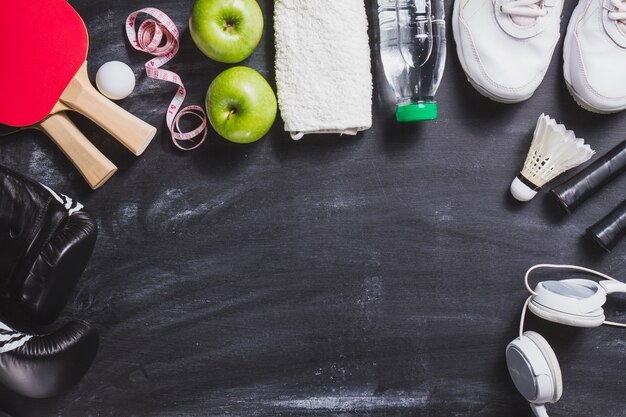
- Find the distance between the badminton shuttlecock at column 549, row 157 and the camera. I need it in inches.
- About 34.9 inches from the camera.
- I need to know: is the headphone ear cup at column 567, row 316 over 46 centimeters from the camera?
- yep
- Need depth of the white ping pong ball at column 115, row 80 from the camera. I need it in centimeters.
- Approximately 87.2 centimeters.
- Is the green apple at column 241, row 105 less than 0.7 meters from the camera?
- nope
